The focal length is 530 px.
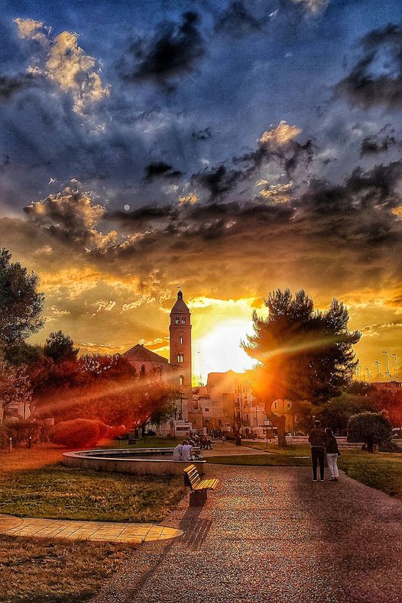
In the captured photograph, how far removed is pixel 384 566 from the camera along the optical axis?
6652 millimetres

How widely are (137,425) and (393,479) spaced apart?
141 ft

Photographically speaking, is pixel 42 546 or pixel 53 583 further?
pixel 42 546

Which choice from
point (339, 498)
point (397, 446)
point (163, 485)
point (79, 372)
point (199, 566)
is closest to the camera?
point (199, 566)

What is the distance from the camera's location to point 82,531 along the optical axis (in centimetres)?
884

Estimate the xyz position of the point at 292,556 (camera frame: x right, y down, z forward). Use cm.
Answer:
(124, 346, 717)

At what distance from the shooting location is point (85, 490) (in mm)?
14055

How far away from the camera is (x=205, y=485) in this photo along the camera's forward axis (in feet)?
41.8

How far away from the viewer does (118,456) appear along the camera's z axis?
87.2 ft

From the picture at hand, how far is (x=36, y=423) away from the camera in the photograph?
34.8 metres

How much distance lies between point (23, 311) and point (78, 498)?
20373 mm

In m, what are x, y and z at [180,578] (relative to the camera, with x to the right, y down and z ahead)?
(-0.24, 3.22, 6.16)

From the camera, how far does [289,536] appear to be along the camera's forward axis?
28.0 ft

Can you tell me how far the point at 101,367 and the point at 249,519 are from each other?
44.3 meters

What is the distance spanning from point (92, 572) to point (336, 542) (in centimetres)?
375

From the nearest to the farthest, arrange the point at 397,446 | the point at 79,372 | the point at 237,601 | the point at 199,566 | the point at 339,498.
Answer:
1. the point at 237,601
2. the point at 199,566
3. the point at 339,498
4. the point at 397,446
5. the point at 79,372

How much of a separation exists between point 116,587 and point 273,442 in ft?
159

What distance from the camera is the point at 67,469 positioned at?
19.9 meters

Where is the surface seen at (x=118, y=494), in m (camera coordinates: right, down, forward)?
(-2.09, 4.90, 13.47)

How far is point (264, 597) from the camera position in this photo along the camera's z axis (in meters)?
5.52

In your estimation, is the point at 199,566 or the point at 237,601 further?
the point at 199,566

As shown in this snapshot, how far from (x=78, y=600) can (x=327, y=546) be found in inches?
154

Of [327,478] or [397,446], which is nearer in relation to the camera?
[327,478]
